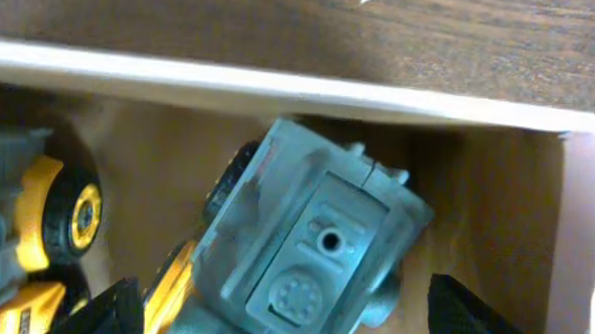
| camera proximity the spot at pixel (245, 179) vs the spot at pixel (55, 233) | The spot at pixel (245, 179) |
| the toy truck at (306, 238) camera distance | 10 cm |
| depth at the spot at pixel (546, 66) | 17 cm |
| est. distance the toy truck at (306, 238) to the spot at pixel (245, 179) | 2 cm |
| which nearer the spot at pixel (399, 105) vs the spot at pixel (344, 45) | The spot at pixel (399, 105) |
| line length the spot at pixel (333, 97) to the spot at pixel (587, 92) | 15 cm |
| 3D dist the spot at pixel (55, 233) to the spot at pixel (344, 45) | 12 cm |
